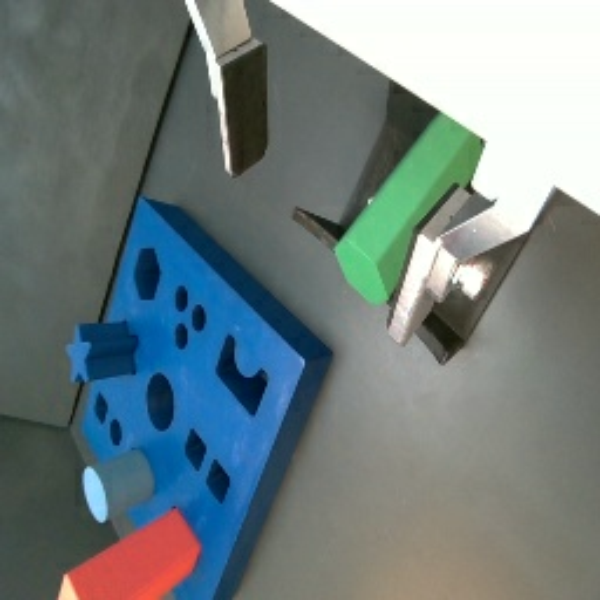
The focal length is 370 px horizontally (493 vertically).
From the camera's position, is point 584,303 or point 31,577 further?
point 31,577

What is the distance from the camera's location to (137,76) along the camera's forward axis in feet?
1.331

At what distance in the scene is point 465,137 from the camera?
222 millimetres

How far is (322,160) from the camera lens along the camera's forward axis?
1.056 feet

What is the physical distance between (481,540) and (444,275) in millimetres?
220

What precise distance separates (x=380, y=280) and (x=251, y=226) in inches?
7.41

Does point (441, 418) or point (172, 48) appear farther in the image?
point (172, 48)

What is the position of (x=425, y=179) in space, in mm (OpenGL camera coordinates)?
(78, 54, -215)

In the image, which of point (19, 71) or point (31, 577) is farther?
point (31, 577)

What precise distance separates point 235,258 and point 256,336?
0.321ft

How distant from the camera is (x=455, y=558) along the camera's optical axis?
0.265 metres

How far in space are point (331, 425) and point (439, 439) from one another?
3.49 inches

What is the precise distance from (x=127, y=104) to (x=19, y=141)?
0.122 meters

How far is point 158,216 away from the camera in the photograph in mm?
362

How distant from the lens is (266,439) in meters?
0.294

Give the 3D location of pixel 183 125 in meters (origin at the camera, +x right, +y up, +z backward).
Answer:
(-0.123, 0.151, -0.414)

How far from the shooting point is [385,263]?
20.3cm

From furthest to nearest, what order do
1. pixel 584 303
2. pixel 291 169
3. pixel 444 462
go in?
pixel 291 169 → pixel 444 462 → pixel 584 303

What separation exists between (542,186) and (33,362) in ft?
1.910

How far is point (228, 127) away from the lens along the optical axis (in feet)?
0.425

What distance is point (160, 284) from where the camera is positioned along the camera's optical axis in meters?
0.361

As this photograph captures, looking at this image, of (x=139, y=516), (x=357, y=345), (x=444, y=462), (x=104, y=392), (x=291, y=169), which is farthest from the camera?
(x=104, y=392)

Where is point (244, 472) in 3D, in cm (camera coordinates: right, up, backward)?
(-4.0, -10.6, -30.5)
